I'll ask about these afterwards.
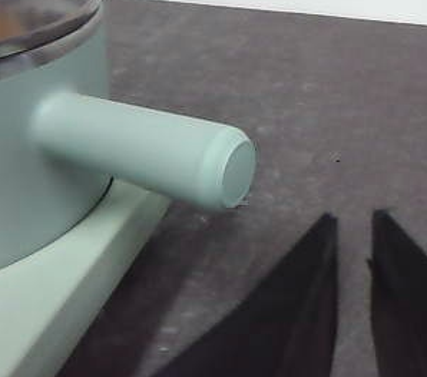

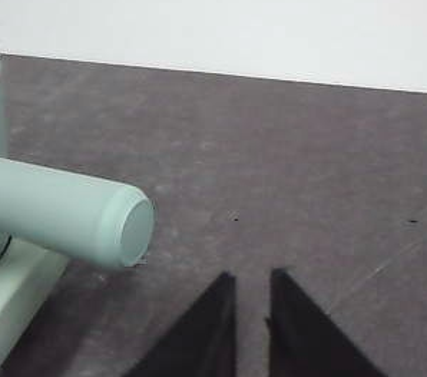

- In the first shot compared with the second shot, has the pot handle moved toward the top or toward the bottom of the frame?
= toward the top
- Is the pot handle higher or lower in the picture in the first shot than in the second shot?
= higher
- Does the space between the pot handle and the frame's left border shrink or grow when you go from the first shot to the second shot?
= shrink
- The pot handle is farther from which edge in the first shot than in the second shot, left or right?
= left
